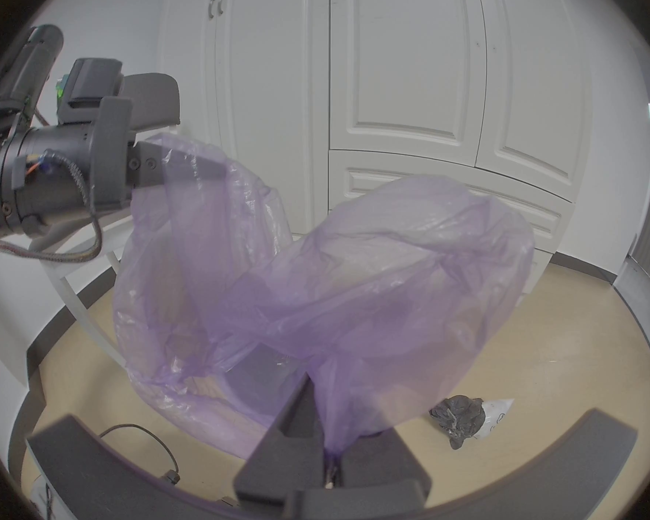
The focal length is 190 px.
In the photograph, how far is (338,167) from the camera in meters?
0.513

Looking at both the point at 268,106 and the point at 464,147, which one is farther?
the point at 268,106

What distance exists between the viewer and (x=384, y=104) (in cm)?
38.7

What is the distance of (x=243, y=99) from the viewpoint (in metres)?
0.464

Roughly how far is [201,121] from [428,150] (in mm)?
768

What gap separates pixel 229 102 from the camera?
47.7cm

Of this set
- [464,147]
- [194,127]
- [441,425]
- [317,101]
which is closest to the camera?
[441,425]

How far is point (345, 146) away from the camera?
477 mm

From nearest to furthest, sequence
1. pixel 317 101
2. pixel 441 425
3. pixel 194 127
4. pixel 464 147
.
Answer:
pixel 441 425 → pixel 464 147 → pixel 317 101 → pixel 194 127

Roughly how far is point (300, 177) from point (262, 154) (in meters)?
0.153

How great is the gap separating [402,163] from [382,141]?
7.8 centimetres

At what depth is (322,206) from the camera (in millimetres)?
596

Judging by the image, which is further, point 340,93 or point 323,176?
point 323,176

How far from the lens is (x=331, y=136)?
0.471 m

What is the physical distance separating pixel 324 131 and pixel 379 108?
0.519 feet

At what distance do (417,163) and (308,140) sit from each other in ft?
1.016

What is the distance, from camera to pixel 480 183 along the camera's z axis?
0.402 metres

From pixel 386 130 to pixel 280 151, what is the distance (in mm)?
316

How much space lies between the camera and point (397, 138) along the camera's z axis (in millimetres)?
425

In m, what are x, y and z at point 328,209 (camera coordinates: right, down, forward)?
(0.012, -0.159, 0.597)

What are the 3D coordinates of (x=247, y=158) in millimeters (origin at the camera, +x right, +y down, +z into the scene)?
(-264, -346, 576)

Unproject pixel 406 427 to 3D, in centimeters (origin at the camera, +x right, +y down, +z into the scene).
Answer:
(17.1, 35.0, 29.6)
